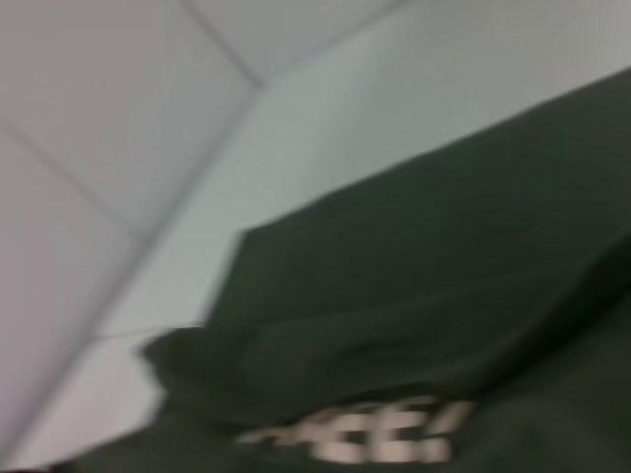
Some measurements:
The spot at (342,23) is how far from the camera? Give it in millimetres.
Roughly 1019mm.

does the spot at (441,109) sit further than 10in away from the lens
Yes.

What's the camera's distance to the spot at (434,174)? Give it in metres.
Roughly 0.590m.

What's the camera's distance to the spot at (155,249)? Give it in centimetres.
Roughly 99.3cm.

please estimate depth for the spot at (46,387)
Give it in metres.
Roughly 0.856m.

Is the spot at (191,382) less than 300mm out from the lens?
No.

